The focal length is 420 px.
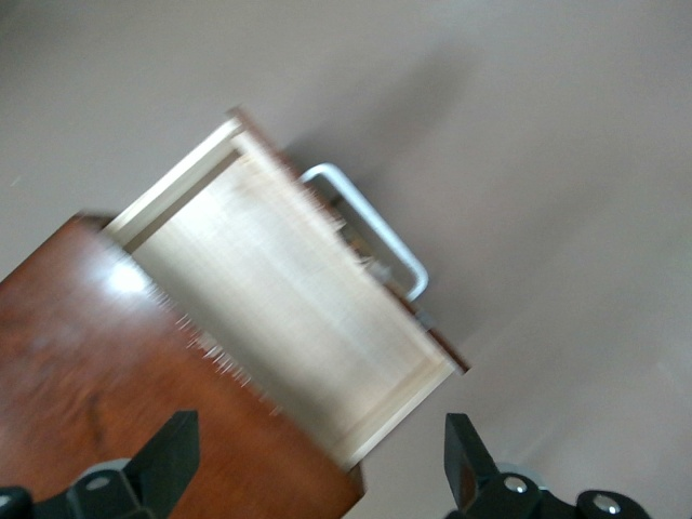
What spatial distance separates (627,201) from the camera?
0.593 meters

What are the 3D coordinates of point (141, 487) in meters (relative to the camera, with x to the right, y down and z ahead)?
(-0.057, 0.061, 0.113)

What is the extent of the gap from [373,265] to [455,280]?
0.757 feet

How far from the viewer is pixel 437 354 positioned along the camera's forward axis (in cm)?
42.2

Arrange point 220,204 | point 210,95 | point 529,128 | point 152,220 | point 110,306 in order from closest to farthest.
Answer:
1. point 110,306
2. point 152,220
3. point 220,204
4. point 210,95
5. point 529,128

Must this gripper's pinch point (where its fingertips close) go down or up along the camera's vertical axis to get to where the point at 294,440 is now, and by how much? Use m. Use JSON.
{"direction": "down", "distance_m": 0.091}

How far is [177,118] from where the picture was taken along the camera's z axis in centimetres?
53.3

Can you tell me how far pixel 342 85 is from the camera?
547mm

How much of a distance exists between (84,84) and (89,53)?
3.9cm

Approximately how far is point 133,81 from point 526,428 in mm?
715

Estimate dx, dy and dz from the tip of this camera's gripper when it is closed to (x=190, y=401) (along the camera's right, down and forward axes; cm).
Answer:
(-12.4, 5.4, 18.9)

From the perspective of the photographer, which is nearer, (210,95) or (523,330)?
(210,95)

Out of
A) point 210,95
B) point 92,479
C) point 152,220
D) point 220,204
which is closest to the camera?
point 92,479

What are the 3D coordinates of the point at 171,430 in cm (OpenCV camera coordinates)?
(-5.7, 5.4, 13.4)

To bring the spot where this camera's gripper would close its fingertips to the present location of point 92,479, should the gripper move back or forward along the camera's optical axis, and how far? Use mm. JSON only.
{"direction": "back", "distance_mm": 58}

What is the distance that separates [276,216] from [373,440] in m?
0.246

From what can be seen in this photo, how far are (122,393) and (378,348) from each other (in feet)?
0.814

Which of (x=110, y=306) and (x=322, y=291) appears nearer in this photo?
(x=110, y=306)

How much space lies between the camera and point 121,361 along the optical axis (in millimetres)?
346

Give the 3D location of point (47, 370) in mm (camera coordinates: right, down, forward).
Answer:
(-248, 87, 341)

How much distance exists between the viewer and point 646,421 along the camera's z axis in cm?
62.4

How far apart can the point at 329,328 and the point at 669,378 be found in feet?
1.770

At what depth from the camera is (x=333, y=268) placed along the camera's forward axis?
447 mm

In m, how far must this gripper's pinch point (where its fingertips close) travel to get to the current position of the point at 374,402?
0.314

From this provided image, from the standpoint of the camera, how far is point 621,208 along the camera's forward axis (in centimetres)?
59.3

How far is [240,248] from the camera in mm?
437

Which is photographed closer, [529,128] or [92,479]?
[92,479]
